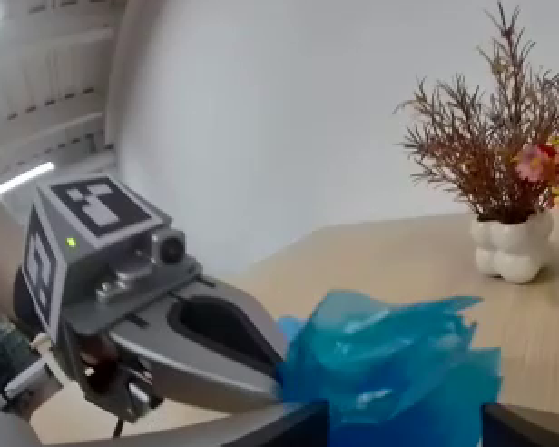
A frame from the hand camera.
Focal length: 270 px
**Question:** Identify whichever of the point at 483,224 and the point at 394,111 lies farther from the camera. Format: JSON
**Answer:** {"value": "point at 394,111"}

**Question:** Is the point at 483,248 less than 700 mm away from where the picture was taken? Format: JSON
**Answer:** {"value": true}

**Question:** Depth to the point at 420,57, please. (in millimetres) Format: JSON
**Answer:** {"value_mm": 568}

**Question:** Looking at this photo, is the point at 391,208 or the point at 474,246 farther from where the picture was taken? Format: JSON
**Answer:** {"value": "point at 391,208"}

